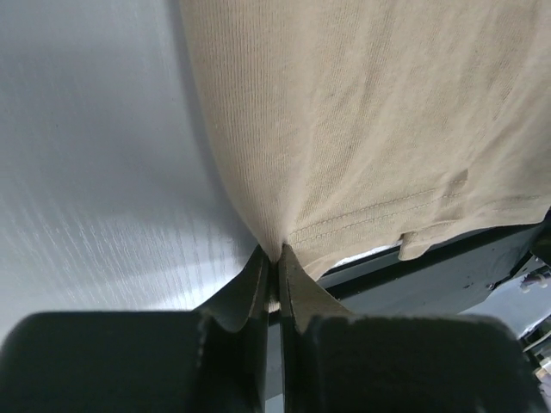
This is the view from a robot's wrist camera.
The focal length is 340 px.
Can you estimate how far the cloth located at (370, 129) is from the spot at pixel (142, 268) in m? Answer in JSON.
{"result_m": 0.100}
At what distance from the camera does the spot at pixel (382, 321) appear in m? Answer in JSON.
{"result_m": 0.033}
Compute the depth of the cloth located at (370, 129) in camera coordinates. Give it in m. Answer in JSON.
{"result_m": 0.122}
Does the spot at pixel (142, 268) sit beyond the 0.3 m mark from the camera? Answer in JSON.
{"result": false}
Depth check: is the spot at pixel (266, 255) in front of the spot at pixel (500, 289) from the camera's point of view? Answer in JSON.
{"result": true}
Taking depth into account, what's the distance between the spot at pixel (266, 255) and the spot at pixel (278, 102) in m? Answer in JSON.
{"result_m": 0.056}
Is the spot at pixel (188, 99) more than 0.13 m from where the picture was taken? Answer in JSON.
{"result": false}
Can you estimate how far the spot at pixel (382, 321) is from the spot at pixel (296, 167) in m? Answer in JSON.
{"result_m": 0.090}
